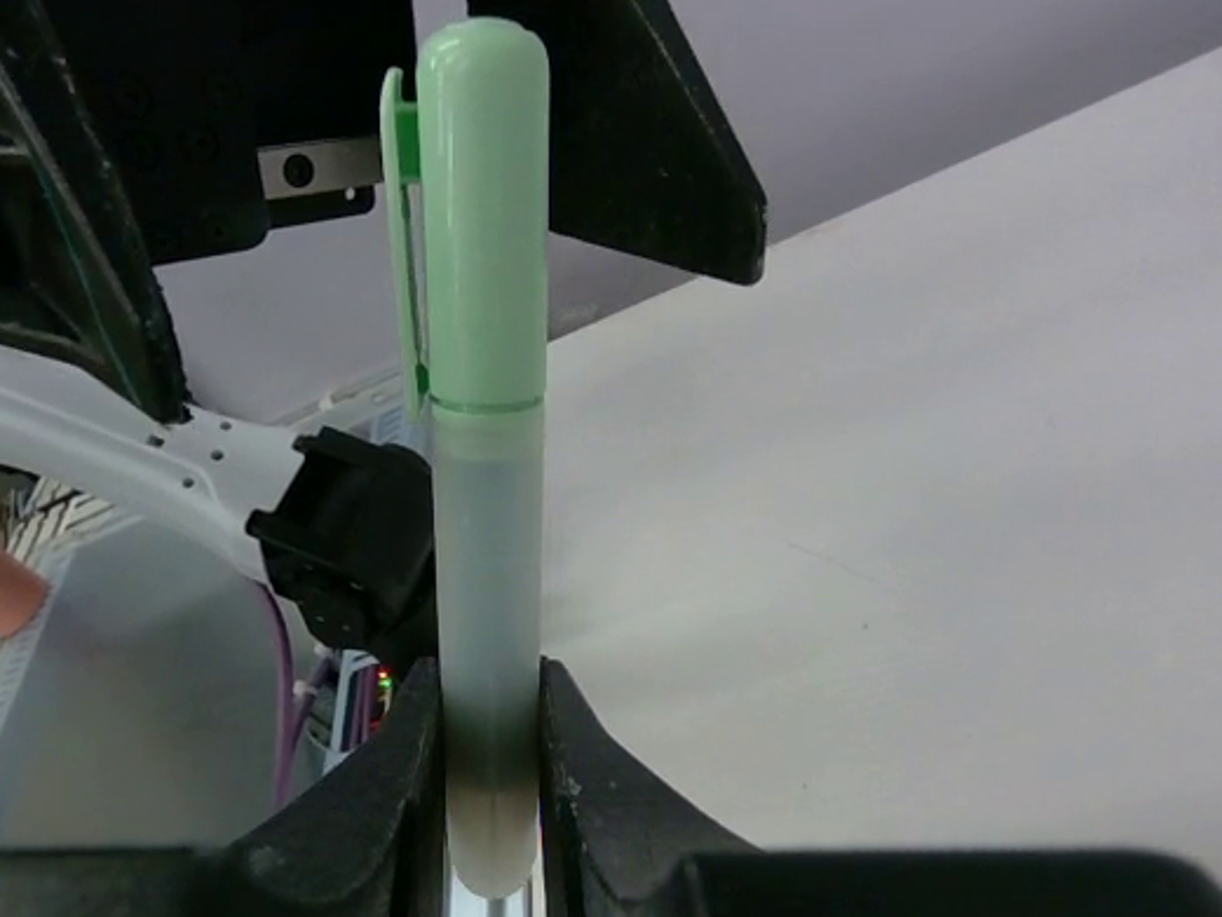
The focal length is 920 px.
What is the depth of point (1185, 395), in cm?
40.0
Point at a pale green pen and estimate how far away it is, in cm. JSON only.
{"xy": [472, 139], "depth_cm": 9.3}
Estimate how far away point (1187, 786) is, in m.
0.314
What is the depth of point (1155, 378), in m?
0.412
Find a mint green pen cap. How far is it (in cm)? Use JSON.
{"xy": [481, 69], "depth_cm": 9.0}
